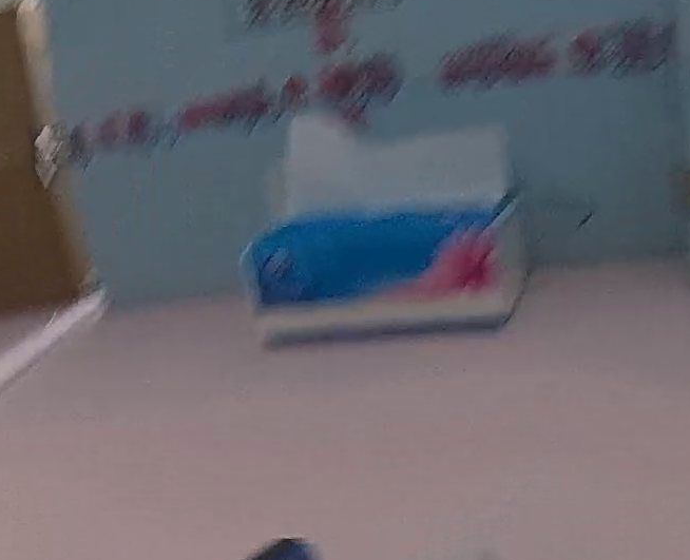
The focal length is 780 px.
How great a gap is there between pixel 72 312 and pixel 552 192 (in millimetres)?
447

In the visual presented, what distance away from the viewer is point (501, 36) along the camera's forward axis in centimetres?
49.8

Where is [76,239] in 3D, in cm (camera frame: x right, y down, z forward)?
(-26.4, -4.3, 73.7)

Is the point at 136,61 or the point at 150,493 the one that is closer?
the point at 150,493

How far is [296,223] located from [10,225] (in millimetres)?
372

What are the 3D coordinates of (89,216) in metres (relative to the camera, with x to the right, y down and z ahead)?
(-0.221, -0.057, 0.649)

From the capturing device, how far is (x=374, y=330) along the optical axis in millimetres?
482

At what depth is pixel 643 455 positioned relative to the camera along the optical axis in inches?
11.52

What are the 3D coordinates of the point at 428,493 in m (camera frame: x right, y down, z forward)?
(0.032, 0.085, 0.304)

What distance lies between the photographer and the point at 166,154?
0.608 metres

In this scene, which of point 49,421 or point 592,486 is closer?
point 592,486

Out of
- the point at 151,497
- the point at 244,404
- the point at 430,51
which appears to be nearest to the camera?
the point at 151,497

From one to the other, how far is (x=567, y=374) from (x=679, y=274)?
14.9cm

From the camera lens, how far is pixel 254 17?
55.2 centimetres

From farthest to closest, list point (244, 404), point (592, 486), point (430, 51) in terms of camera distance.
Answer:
point (430, 51) > point (244, 404) > point (592, 486)

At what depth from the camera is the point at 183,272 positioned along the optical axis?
635 millimetres

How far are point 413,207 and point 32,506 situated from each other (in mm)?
285

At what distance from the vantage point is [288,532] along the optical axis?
0.300 meters

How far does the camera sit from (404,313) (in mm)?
462

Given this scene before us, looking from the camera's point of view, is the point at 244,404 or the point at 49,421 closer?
the point at 244,404

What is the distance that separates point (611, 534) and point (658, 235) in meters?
0.303

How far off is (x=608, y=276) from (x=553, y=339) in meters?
0.097

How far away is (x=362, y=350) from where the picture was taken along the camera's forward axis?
46.1 cm
